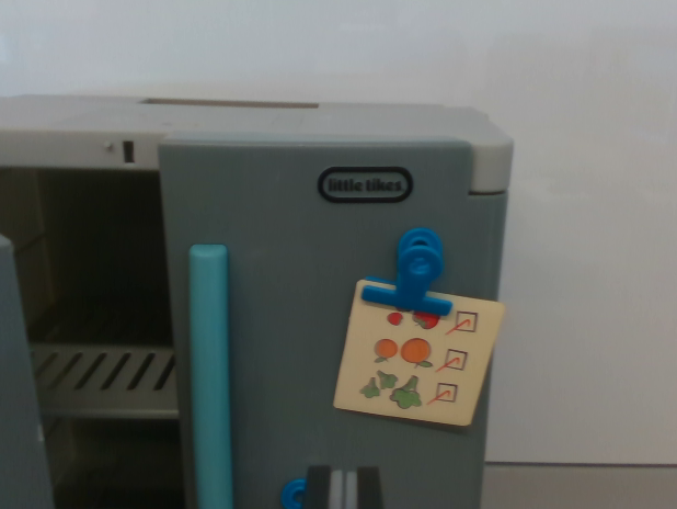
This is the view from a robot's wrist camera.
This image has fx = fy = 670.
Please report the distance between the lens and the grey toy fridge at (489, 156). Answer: ~33.9 cm
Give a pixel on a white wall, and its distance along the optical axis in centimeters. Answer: (593, 266), 60.2 cm
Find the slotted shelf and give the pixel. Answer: (102, 376)
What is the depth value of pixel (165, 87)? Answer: ~56.9 cm
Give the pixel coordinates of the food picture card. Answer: (421, 358)
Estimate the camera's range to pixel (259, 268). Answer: ~35.4 cm
